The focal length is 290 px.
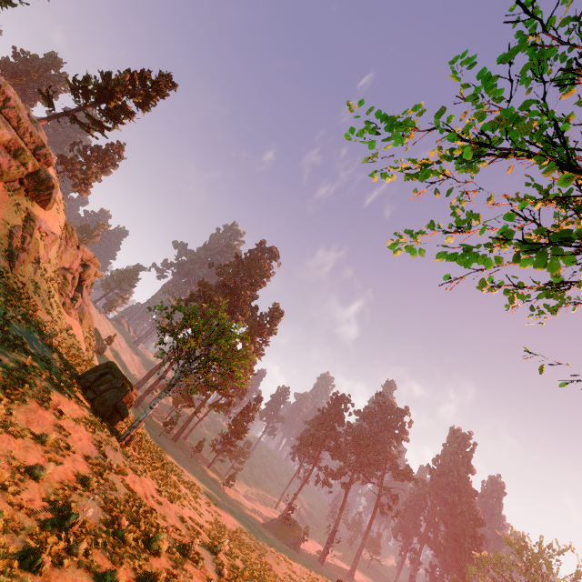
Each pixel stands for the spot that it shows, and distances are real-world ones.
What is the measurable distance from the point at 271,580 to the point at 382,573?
8403 centimetres

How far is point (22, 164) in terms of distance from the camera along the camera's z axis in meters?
19.0

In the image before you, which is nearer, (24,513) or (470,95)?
(470,95)

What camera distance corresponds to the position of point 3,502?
6.94 meters

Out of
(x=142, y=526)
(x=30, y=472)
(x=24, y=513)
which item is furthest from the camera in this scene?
(x=142, y=526)

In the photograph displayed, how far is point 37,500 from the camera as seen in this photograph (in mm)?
7941

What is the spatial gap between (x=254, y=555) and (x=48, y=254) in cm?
2953

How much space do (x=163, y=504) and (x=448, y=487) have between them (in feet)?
269

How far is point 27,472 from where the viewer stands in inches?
341

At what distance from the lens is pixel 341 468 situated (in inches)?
2379

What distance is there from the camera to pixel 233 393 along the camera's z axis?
5747 cm

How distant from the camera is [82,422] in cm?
1427

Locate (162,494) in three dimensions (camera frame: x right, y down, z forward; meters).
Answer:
(-7.20, 11.37, 16.28)

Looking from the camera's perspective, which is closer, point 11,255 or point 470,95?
point 470,95

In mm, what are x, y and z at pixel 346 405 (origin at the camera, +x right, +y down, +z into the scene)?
(13223, 27429, 69938)

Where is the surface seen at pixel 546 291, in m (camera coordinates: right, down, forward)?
(7.10, 0.01, 8.07)

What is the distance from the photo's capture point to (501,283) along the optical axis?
8625mm

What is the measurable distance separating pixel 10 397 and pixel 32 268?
560 inches

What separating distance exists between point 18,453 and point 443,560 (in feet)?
299

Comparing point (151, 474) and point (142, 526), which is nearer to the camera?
point (142, 526)

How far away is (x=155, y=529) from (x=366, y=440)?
2302 inches

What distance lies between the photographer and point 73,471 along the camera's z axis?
10.5 metres

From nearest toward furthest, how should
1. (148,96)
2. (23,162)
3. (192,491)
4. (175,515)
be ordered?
(175,515)
(23,162)
(192,491)
(148,96)
